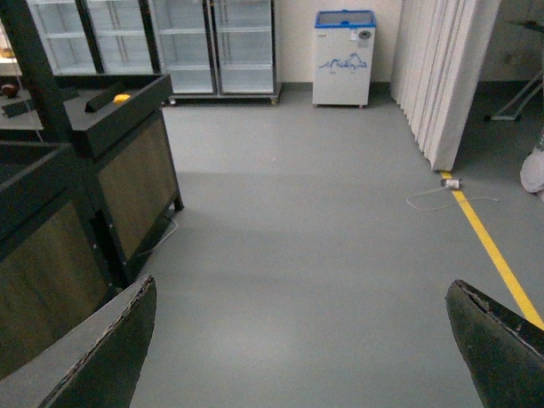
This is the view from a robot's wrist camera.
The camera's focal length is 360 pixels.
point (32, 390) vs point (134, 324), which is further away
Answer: Point (134, 324)
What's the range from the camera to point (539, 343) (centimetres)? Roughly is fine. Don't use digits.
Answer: Seven centimetres
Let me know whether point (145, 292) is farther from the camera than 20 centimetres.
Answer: No
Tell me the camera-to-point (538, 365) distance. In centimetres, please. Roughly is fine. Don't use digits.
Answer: Seven centimetres
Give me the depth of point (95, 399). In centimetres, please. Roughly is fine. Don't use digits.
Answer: Seven centimetres
